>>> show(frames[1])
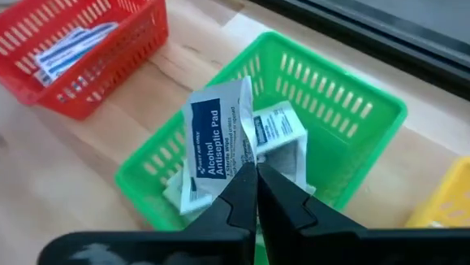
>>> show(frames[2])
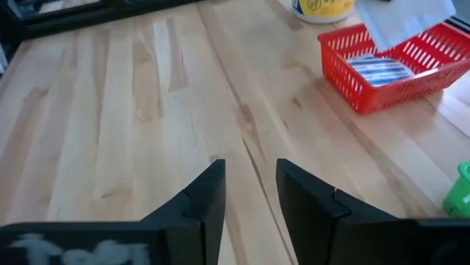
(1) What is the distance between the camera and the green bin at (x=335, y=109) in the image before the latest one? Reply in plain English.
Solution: Along the camera's viewing axis, the green bin at (x=335, y=109) in the image before the latest one is 0.198 m out.
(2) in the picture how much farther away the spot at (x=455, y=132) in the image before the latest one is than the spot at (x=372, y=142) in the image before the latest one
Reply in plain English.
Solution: The range offset of the spot at (x=455, y=132) in the image before the latest one beyond the spot at (x=372, y=142) in the image before the latest one is 0.041 m.
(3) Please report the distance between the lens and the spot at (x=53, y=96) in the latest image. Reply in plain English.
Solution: Along the camera's viewing axis, the spot at (x=53, y=96) in the latest image is 0.371 m out.
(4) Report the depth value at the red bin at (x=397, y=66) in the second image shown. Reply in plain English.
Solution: Looking through the camera, the red bin at (x=397, y=66) in the second image shown is about 0.321 m away.
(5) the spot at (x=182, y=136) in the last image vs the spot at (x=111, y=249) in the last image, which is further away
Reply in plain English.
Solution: Of the spot at (x=182, y=136) in the last image and the spot at (x=111, y=249) in the last image, the more remote from the camera is the spot at (x=182, y=136) in the last image.
